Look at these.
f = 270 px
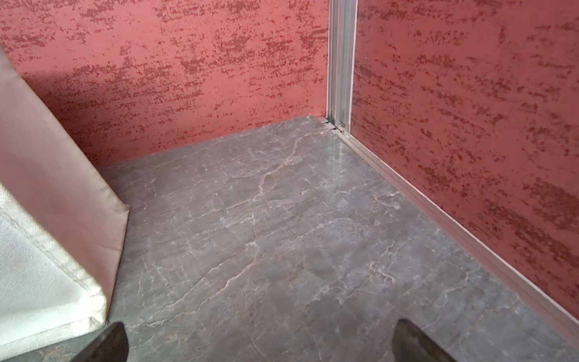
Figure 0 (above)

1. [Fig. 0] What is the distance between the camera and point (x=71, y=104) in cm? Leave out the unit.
37.4
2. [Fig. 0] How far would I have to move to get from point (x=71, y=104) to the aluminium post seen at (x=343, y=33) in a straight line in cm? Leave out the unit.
44.4
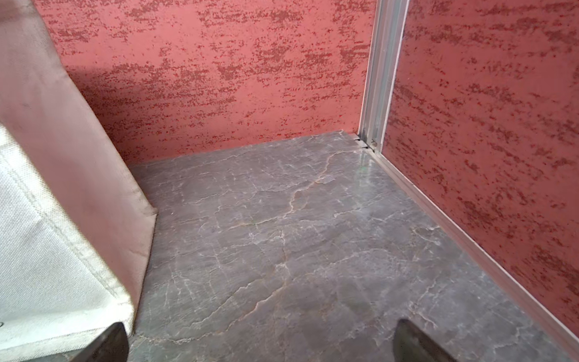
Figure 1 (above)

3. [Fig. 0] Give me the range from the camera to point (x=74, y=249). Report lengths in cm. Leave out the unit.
19.5
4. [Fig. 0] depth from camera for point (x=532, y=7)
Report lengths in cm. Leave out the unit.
23.9
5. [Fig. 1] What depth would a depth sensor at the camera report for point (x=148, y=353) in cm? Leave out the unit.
19.7
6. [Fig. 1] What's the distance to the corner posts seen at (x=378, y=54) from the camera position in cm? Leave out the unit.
46.0
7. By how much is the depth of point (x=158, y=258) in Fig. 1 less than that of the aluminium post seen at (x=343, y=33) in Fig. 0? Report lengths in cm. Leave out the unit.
19.3
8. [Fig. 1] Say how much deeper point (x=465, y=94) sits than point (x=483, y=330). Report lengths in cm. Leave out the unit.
12.5
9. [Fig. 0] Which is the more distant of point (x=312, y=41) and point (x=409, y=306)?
point (x=312, y=41)
